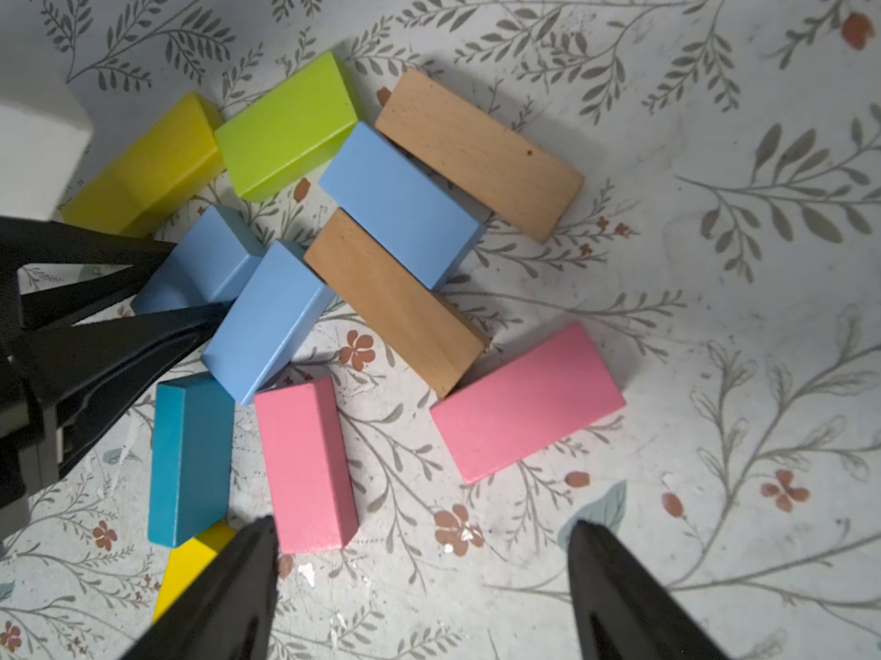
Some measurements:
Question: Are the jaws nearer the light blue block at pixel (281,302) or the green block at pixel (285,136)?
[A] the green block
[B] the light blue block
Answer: [B]

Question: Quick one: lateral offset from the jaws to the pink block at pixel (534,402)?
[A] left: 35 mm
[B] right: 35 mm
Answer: [B]

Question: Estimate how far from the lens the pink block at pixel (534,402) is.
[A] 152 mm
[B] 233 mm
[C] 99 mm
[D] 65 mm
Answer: [A]

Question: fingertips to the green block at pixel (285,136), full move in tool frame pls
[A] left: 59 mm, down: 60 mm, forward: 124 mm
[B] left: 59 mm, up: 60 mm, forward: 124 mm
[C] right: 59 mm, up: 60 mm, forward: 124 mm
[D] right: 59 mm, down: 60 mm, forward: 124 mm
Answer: [B]

